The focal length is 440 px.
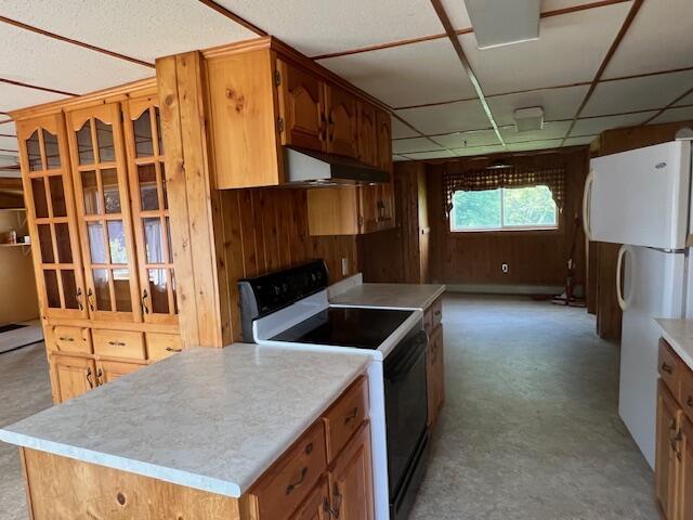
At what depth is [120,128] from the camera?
2270 millimetres

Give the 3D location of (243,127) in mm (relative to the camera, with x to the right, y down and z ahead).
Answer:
(-416, -534, 1764)

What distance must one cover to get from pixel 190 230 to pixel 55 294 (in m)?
1.37

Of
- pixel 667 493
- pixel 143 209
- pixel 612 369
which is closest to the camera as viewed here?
pixel 667 493

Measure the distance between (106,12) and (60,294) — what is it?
188cm

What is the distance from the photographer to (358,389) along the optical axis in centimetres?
167

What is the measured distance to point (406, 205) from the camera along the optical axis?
259 inches

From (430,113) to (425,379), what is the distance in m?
1.84

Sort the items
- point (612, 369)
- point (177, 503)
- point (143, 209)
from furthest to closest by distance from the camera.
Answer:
point (612, 369) → point (143, 209) → point (177, 503)

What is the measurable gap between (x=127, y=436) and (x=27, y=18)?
4.30 ft

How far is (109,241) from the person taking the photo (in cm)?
242

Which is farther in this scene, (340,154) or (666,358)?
(340,154)

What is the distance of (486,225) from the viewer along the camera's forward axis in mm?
7133

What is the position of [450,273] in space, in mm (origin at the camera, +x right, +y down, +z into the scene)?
(1744, 226, 7309)

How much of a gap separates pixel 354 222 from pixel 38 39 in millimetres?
1577

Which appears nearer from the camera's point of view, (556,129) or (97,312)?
(97,312)

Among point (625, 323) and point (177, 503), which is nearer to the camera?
point (177, 503)

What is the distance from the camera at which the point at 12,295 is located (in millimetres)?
6629

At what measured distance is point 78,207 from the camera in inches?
97.5

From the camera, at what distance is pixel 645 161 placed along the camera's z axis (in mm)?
2193

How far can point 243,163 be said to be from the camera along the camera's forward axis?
178 centimetres

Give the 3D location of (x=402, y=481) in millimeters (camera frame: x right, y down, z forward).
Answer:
(256, 1015, 2008)

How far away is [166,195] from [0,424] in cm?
250
